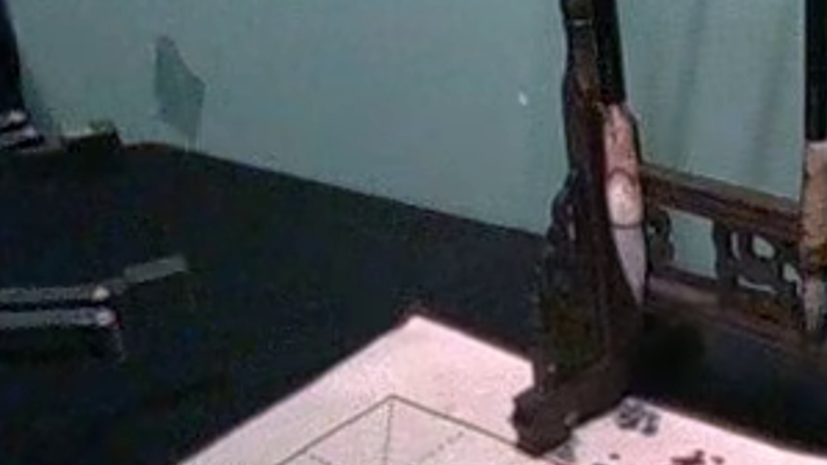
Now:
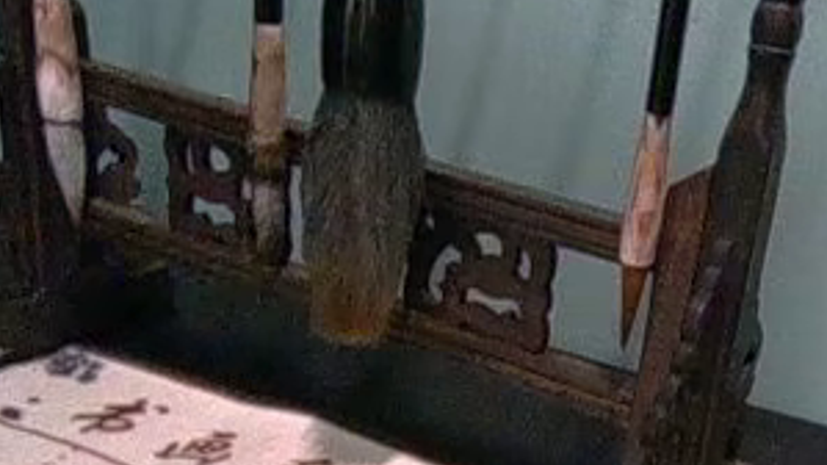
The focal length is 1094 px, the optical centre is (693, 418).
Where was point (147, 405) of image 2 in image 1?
[705, 456]
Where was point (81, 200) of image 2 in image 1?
[643, 286]
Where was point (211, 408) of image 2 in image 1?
[757, 457]
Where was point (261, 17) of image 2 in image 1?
[811, 135]
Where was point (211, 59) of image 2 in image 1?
[712, 110]
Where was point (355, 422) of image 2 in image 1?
out of view
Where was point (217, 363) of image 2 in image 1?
[751, 407]
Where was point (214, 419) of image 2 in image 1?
out of view
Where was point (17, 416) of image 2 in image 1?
out of view
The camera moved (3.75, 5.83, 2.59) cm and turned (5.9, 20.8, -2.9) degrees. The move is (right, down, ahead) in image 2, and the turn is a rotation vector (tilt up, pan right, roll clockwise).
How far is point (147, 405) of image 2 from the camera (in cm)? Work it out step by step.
Match in image 1: (705, 456)
Lens distortion: small
With the camera's turn undone = (705, 456) rotated by (-5.9, -20.8, 2.9) degrees = (284, 567)
Parallax in y = 567 - 405 = 162 px
Pixels from centre = 567 - 418 = 149 px
Depth = (focal length * move down - pixels from centre * move ahead) / parallax = (1094 * 5.83 - 149 * 2.59) / 162 = (6378.02 - 385.91) / 162 = 5992.11 / 162 = 37.0 cm
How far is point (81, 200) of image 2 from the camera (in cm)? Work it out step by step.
Match in image 1: (643, 286)
Lens distortion: small
With the camera's turn undone = (643, 286) rotated by (-5.9, -20.8, 2.9) degrees = (226, 381)
Parallax in y = 381 - 200 = 181 px
Pixels from centre = 381 - 418 = -37 px
Depth = (focal length * move down - pixels from centre * move ahead) / parallax = (1094 * 5.83 - (-37) * 2.59) / 181 = (6378.02 - (-95.83)) / 181 = 6473.85 / 181 = 35.8 cm
